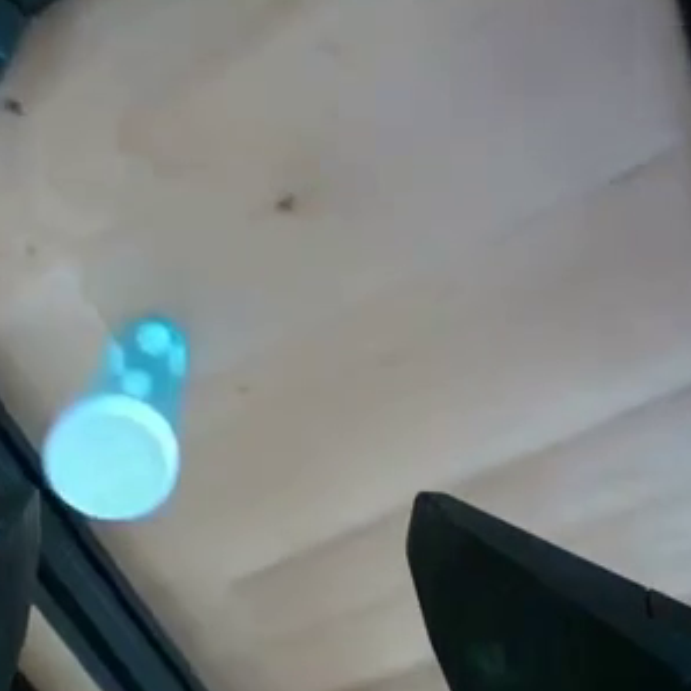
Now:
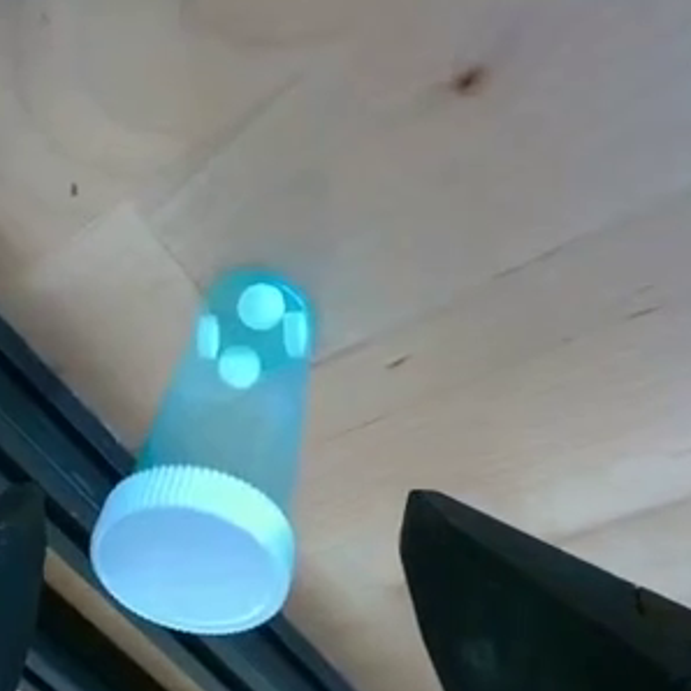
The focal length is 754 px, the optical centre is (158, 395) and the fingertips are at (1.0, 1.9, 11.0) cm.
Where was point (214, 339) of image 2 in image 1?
[120, 361]
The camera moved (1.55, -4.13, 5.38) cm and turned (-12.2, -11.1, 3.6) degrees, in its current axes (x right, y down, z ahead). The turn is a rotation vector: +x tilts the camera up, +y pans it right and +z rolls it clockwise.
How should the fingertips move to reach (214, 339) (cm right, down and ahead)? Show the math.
Match in image 1: (120, 361)
Lens distortion: small
With the camera's turn undone = (120, 361) rotated by (12.2, 11.1, -3.6) degrees = (261, 192)
Shift in y = 192 − 339 = -147 px
Pixels from centre = 192 − 395 = -203 px
Depth = (focal length × move down − pixels from centre × move ahead) / shift = (754 × (-4.13) − (-203) × 5.38) / (-147) = (-3114.02 − (-1092.14)) / (-147) = -2021.88 / (-147) = 13.8 cm
Right of the camera = (x − centre x) × depth / focal length = (214 − 158) × 13.8 / 754 = 1.0 cm
Down from the camera = (y − centre y) × depth / focal length = (339 − 395) × 13.8 / 754 = -1.0 cm
From the fingertips = (right, down, depth) − fingertips = (1.0, -1.0, 13.8) − (1.0, 1.9, 11.0) = (0.0, -2.9, 2.8) cm
Would the fingertips close on that exact spot? no
